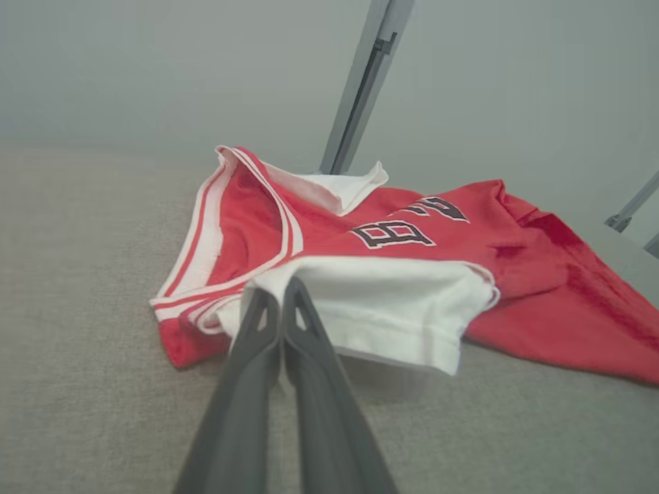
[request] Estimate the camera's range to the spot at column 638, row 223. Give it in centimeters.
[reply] The depth of the spot at column 638, row 223 is 113.5 cm.
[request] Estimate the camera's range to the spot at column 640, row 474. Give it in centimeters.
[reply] The spot at column 640, row 474 lies at roughly 19.0 cm from the camera.
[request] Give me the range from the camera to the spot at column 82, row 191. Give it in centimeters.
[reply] Seen from the camera, the spot at column 82, row 191 lies at a depth of 22.9 cm.
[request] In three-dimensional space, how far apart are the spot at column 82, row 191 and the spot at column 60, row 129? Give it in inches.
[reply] The real-world distance between the spot at column 82, row 191 and the spot at column 60, row 129 is approximately 14.2 in.
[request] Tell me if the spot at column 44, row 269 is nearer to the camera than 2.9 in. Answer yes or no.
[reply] No.
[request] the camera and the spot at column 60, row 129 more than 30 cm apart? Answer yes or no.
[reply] Yes.
